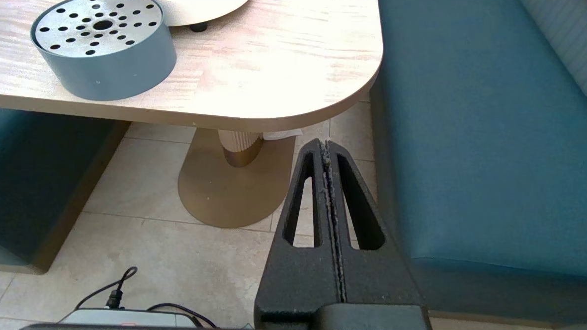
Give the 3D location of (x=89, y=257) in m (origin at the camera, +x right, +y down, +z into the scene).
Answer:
(-0.621, 0.279, 0.950)

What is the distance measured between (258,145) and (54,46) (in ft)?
2.97

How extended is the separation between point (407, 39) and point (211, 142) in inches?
30.42

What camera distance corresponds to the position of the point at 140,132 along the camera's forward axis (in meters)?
1.23

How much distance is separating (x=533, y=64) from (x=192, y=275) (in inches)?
43.91

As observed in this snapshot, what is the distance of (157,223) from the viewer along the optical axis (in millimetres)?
1018

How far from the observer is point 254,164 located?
1.19m

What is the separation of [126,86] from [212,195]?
0.83m

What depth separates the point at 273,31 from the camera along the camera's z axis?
1.240 feet

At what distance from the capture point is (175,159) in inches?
45.78

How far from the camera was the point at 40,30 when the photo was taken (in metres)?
0.29

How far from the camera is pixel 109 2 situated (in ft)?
1.07

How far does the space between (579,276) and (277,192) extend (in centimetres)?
80.9

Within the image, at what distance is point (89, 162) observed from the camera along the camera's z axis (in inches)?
39.84

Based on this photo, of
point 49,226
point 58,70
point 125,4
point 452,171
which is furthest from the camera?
point 49,226

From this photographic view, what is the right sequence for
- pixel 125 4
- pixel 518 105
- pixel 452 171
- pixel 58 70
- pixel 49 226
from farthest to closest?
1. pixel 49 226
2. pixel 518 105
3. pixel 452 171
4. pixel 125 4
5. pixel 58 70

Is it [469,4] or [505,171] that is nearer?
[505,171]

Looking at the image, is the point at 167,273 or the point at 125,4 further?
the point at 167,273

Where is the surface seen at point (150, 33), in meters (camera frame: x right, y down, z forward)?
(-0.134, -0.123, 0.294)

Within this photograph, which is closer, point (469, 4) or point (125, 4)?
point (125, 4)

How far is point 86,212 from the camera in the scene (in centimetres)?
103.4

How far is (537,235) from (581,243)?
7.9cm

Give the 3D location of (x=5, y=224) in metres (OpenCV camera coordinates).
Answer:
(-0.677, 0.139, 0.732)
